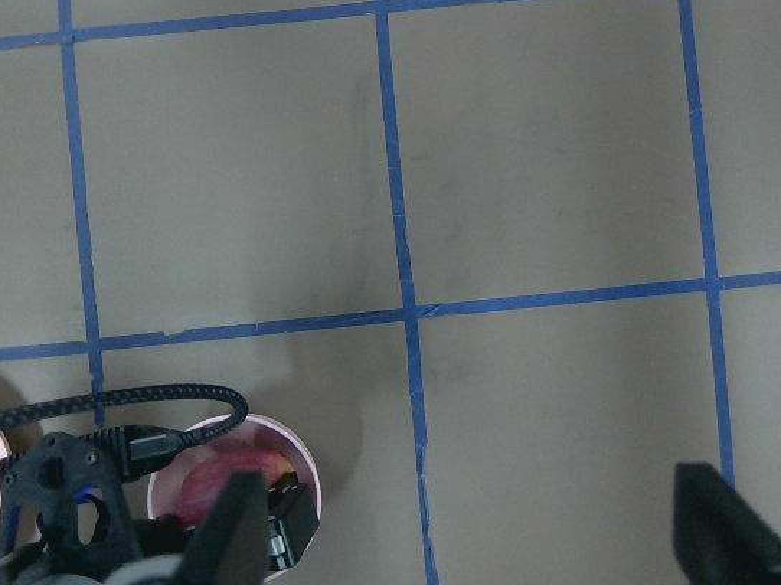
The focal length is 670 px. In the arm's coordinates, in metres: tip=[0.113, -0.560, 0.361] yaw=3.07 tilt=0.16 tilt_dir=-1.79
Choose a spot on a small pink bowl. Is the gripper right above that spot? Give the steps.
Small pink bowl: at (258, 430)
Going straight down, the gripper lands at: (426, 341)
Offset right in the image ≈ -0.125 m
Offset up in the image ≈ -0.059 m
Image right, in the arm's axes = (cos(yaw), sin(yaw)) = (cos(3.07), sin(3.07)) = (-0.997, 0.072)
Image up, in the arm's axes = (-sin(yaw), cos(yaw)) = (-0.072, -0.997)
Move = offset right · image right + offset up · image up = -0.125 · (-0.997, 0.072) + (-0.059) · (-0.072, -0.997) = (0.129, 0.050) m
New position = tip + move = (0.113, -0.560) + (0.129, 0.050) = (0.242, -0.510) m
Length of the move = √(0.129² + 0.050²) = 0.138 m
Lined up (within 0.02 m)? 0.138 ≥ 0.02, so no
